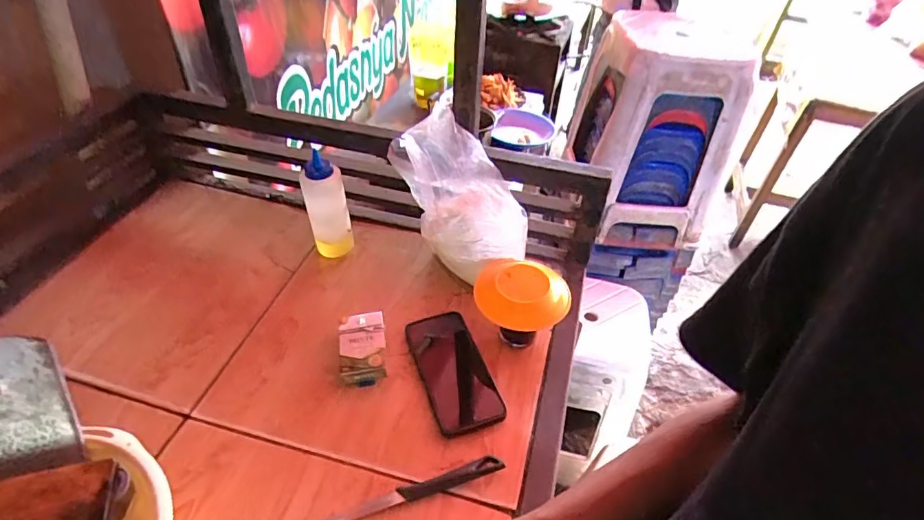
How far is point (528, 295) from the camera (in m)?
0.637
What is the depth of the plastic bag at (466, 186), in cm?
74.6
